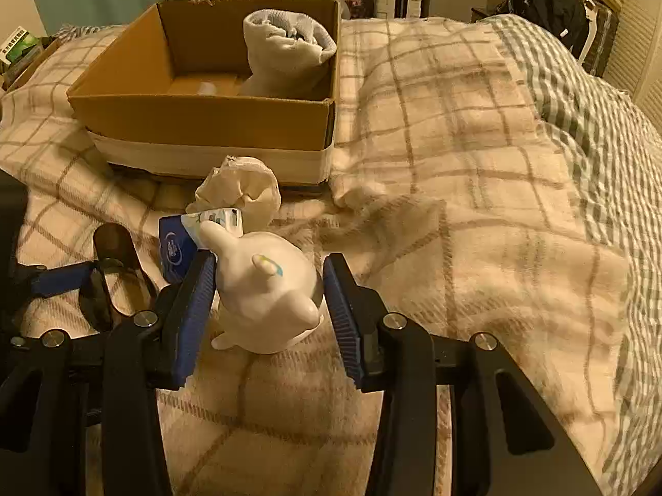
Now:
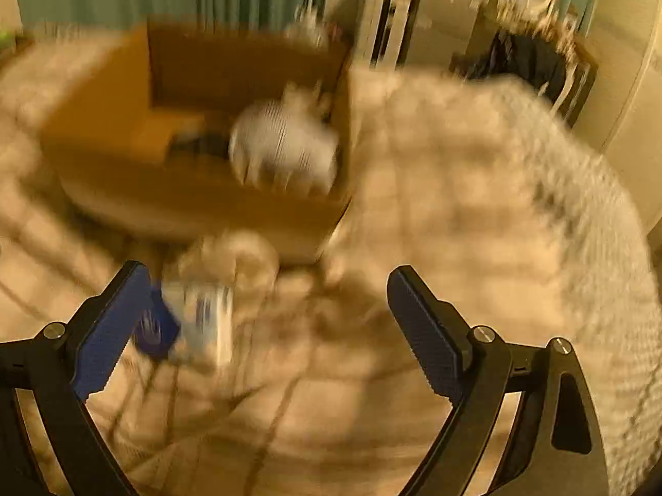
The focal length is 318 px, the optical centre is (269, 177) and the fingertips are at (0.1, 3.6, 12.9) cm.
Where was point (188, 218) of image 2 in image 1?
[203, 151]
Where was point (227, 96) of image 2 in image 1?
[239, 56]
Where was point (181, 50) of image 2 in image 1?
[191, 18]
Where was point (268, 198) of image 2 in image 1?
[263, 114]
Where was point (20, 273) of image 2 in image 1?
[62, 223]
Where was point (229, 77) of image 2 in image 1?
[238, 38]
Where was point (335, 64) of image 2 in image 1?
[329, 6]
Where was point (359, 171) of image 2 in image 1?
[364, 105]
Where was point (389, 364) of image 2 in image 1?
[384, 258]
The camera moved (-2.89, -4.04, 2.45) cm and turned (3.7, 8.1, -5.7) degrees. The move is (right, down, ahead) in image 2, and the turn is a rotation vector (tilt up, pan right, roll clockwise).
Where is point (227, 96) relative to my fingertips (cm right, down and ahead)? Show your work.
Same point in image 1: (239, 56)
Lens distortion: too large to triangulate
Depth by eye ≈ 34.8 cm
Right of the camera ≈ -4.7 cm
Down from the camera ≈ -9.1 cm
Offset = (right, down, depth) − fingertips = (-4.7, -9.1, 34.8) − (0.1, 3.6, 12.9) = (-4.8, -12.7, 21.9) cm
Between the fingers? no
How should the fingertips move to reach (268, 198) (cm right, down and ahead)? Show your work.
Same point in image 1: (263, 114)
Lens distortion: small
Without the rotation = (263, 114) rotated by (-3.7, -8.1, 5.7) degrees = (223, 132)
Disparity in y = 132 − 198 = -66 px
Pixels from centre = 132 − 177 = -45 px
Depth = (focal length × move down − pixels from centre × move ahead) ÷ disparity = (318 × (-4.04) − (-45) × 2.45) ÷ (-66) = (-1284.72 − (-110.25)) ÷ (-66) = -1174.47 ÷ (-66) = 17.8 cm
Right of the camera = (x − centre x) × depth ÷ focal length = (268 − 269) × 17.8 ÷ 318 = -0.1 cm
Down from the camera = (y − centre y) × depth ÷ focal length = (198 − 177) × 17.8 ÷ 318 = 1.2 cm
Offset = (right, down, depth) − fingertips = (-0.1, 1.2, 17.8) − (0.1, 3.6, 12.9) = (-0.2, -2.4, 4.9) cm
Between the fingers? no
